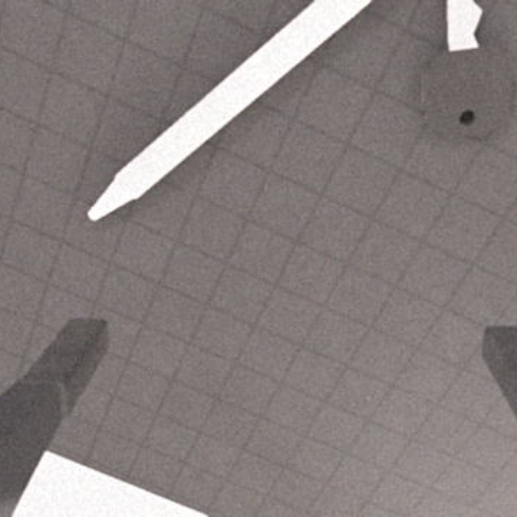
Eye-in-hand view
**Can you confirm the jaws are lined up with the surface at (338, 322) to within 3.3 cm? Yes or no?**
Yes

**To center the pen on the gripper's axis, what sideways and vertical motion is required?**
Move 1.7 cm to the left and 5.5 cm up to align with the pen.

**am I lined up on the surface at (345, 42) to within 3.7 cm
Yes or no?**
No

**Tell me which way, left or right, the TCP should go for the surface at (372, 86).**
The surface at (372, 86)? right.

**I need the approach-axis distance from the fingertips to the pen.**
Roughly 2.0 cm.

